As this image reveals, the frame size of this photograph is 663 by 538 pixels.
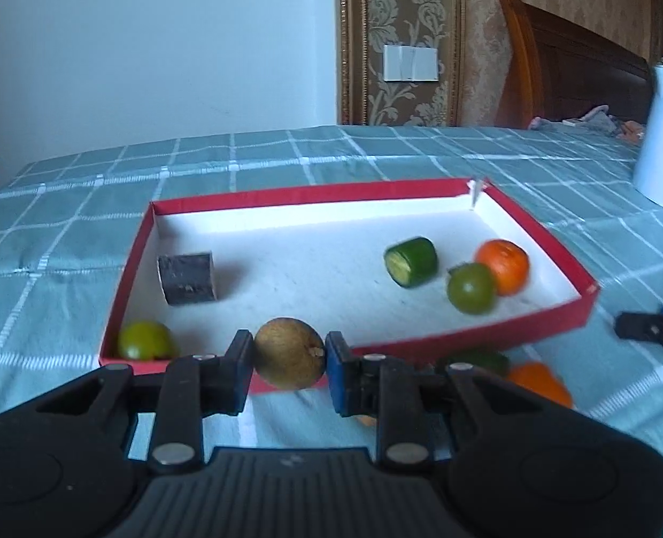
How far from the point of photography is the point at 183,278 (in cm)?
23.8

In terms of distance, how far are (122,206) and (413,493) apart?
0.425 m

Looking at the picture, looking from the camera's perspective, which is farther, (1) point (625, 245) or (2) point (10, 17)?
(2) point (10, 17)

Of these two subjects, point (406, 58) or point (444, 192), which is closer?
point (444, 192)

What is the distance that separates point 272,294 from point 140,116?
662 millimetres

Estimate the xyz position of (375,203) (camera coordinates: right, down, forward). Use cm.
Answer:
(4.1, -6.0, 36.4)

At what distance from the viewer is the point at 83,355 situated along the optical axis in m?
0.214

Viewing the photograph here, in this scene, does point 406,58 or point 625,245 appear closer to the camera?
point 625,245

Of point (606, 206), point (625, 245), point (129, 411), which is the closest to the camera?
point (129, 411)

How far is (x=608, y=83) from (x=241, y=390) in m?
1.992

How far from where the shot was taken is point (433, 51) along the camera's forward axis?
892 millimetres

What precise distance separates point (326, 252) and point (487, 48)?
1.112m

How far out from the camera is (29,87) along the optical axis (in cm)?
56.6

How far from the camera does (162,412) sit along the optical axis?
2.85 inches

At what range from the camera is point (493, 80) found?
1119mm

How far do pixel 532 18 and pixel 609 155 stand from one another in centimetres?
68.3

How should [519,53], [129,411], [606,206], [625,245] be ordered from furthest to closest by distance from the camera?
[519,53] > [606,206] > [625,245] > [129,411]

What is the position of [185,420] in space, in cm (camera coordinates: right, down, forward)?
(-2.8, 3.0, 7.1)

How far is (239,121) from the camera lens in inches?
32.86

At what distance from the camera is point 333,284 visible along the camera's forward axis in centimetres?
28.6

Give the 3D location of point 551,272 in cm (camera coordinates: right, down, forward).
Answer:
(17.8, 0.6, 28.8)

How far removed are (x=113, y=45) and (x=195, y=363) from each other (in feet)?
2.634

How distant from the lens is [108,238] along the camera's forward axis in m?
0.332
